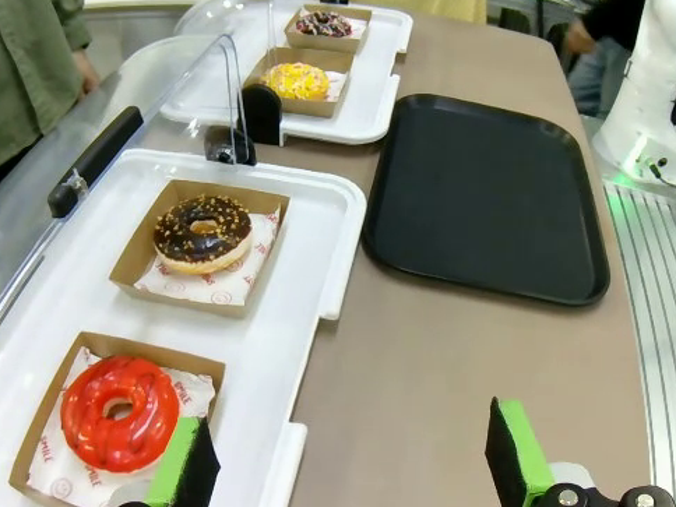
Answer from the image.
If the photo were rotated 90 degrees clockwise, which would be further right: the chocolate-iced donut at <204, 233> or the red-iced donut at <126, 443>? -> the chocolate-iced donut
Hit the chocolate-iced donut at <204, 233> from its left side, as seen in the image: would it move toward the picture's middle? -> yes
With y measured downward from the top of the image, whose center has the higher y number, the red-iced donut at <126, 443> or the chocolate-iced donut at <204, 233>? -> the red-iced donut
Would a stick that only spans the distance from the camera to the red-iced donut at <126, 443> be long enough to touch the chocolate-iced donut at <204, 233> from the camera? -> no
